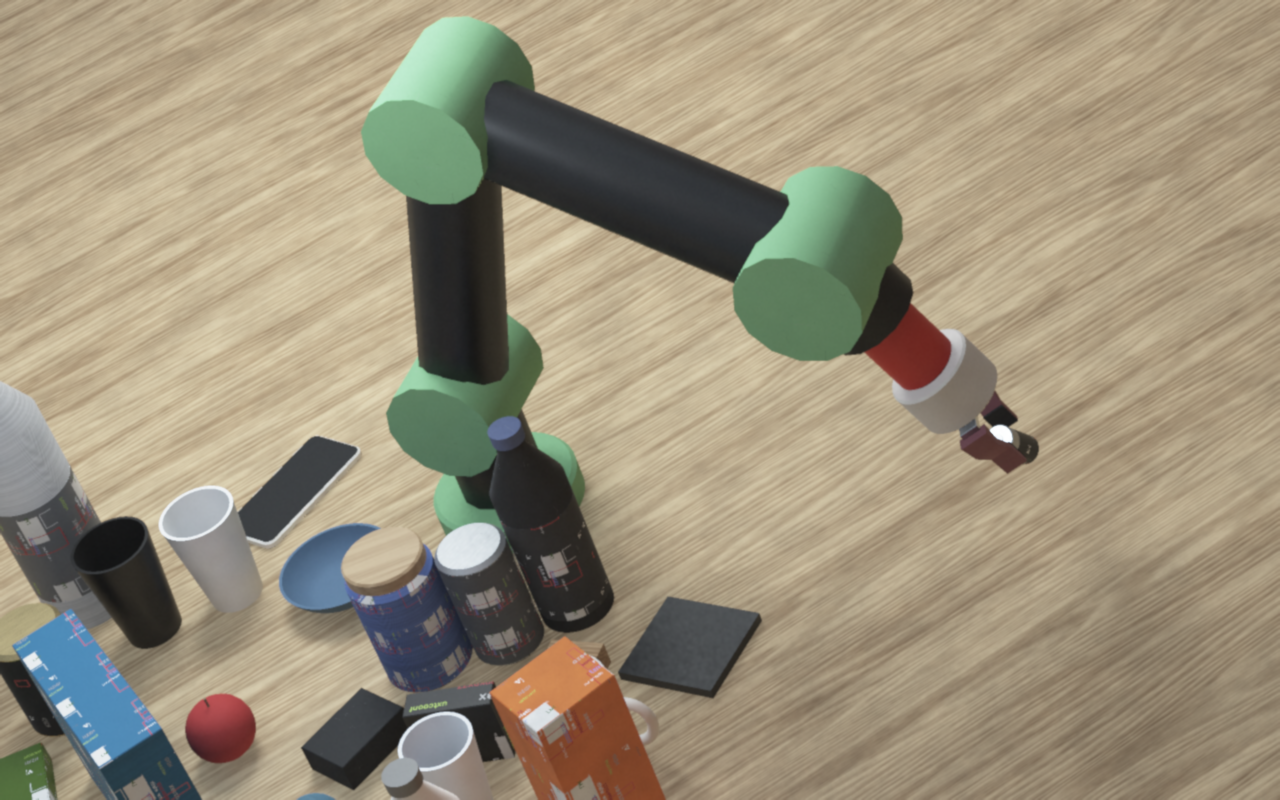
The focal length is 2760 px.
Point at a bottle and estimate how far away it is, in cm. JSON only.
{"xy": [547, 532], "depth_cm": 241.1}
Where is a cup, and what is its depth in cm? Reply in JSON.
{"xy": [128, 580], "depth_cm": 257.4}
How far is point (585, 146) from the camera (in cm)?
225.0
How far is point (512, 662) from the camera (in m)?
2.470
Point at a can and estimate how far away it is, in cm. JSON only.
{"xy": [489, 594], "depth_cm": 241.9}
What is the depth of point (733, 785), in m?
2.287
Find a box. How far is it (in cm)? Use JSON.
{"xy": [356, 739], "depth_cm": 241.3}
